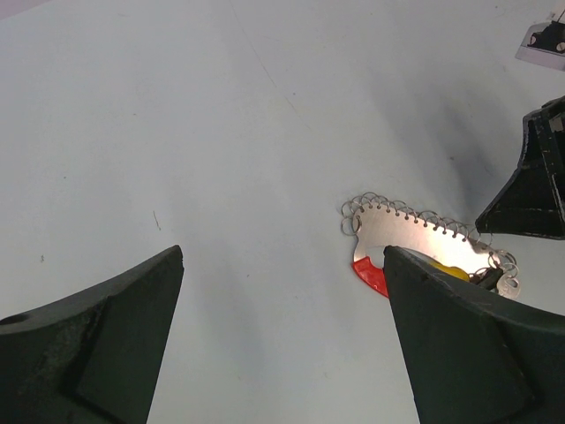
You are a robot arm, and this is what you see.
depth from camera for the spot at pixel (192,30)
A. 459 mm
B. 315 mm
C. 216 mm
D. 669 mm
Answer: A.
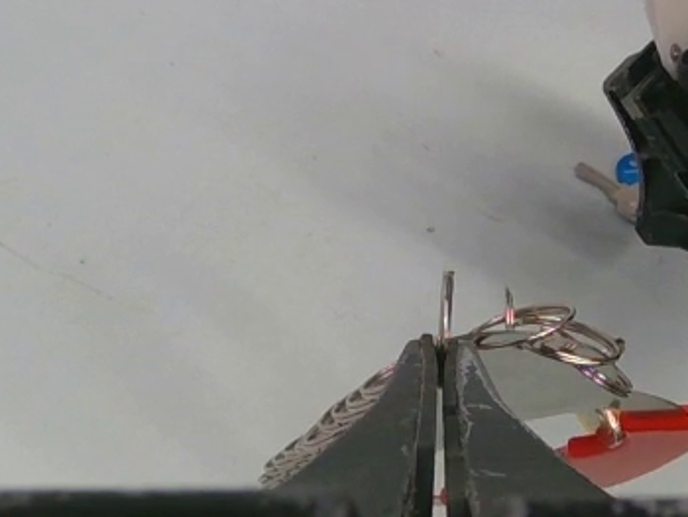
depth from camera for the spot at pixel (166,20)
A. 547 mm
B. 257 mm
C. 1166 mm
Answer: A.
